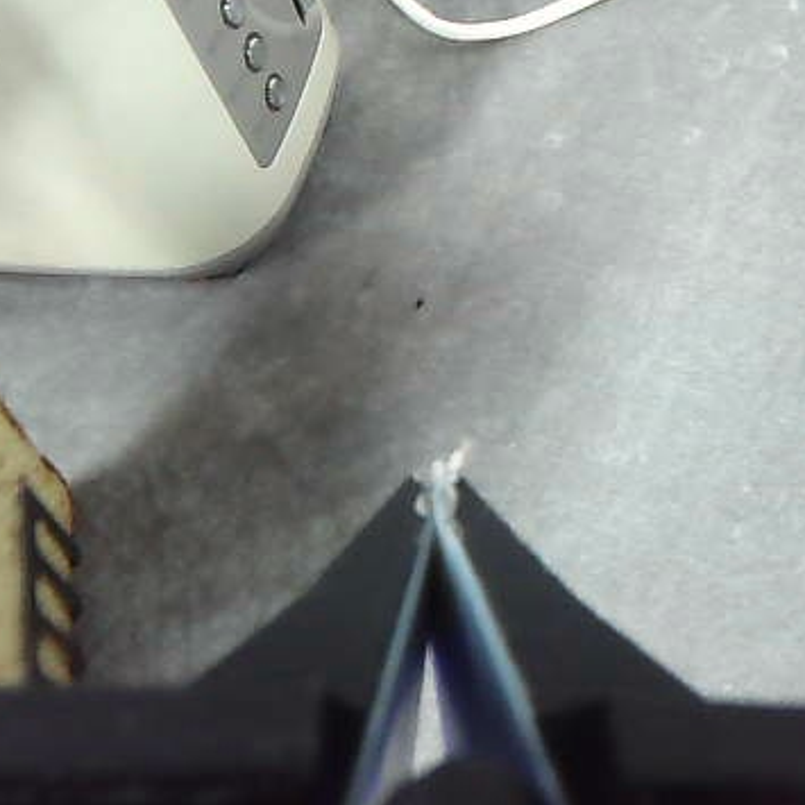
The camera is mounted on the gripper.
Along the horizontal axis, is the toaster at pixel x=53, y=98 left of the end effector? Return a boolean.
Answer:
true
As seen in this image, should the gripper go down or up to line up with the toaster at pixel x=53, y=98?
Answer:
up
